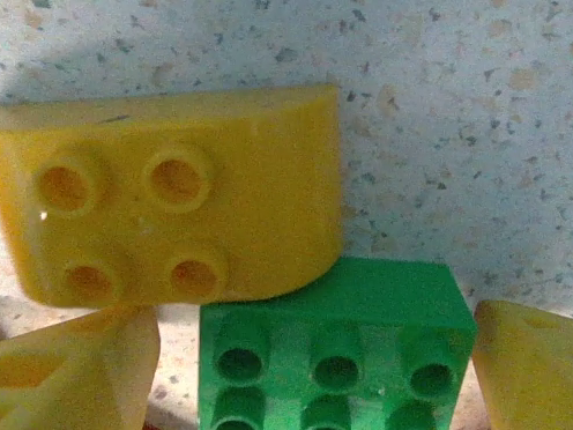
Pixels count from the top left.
**Question:** To get the yellow brick at (169,210) out of the picture by the longest sideways route, do I slide it left or right?
**Answer:** Right.

**Question:** If the green brick at (335,349) drifted to the right in the image and the yellow brick at (169,210) didn't move, would the two get closer horizontally?
**Answer:** No.

